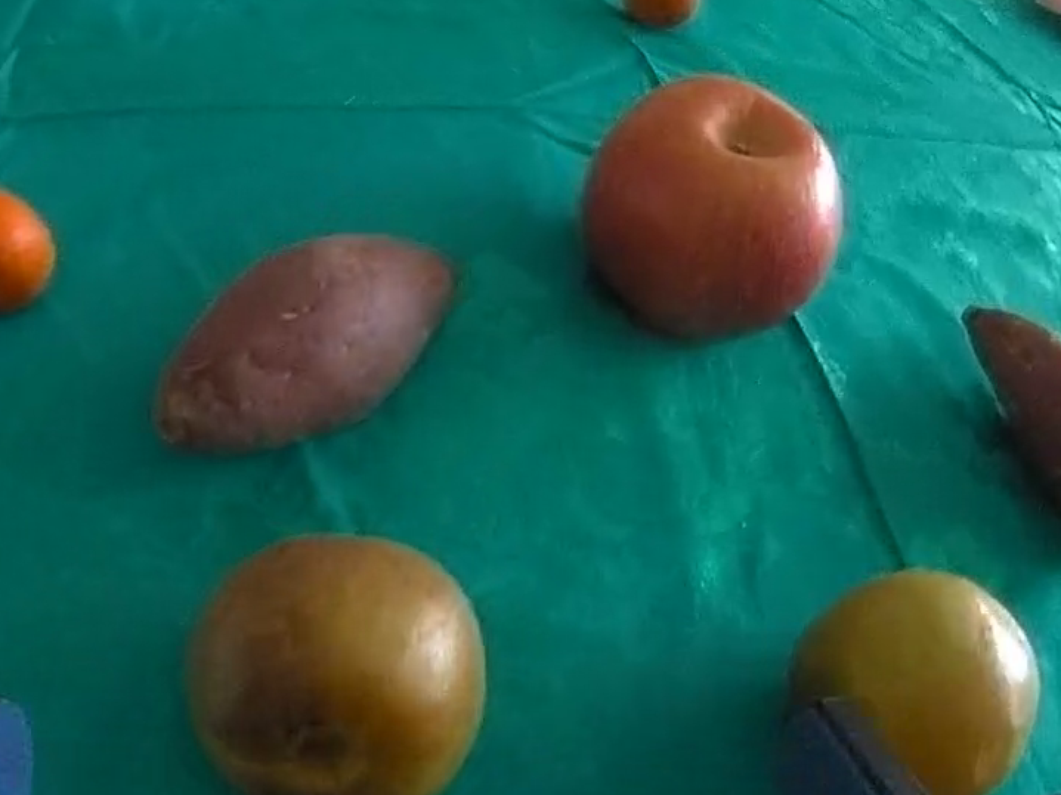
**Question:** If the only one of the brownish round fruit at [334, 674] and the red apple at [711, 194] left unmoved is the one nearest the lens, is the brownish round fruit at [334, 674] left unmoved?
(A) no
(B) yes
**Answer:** B

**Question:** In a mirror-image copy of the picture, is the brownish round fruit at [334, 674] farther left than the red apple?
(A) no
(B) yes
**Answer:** A

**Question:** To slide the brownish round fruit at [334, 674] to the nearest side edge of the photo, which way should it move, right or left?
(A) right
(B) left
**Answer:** B

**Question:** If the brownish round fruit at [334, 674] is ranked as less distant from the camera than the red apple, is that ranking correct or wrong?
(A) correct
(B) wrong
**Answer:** A

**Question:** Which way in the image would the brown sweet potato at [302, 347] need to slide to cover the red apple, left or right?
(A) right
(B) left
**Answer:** A

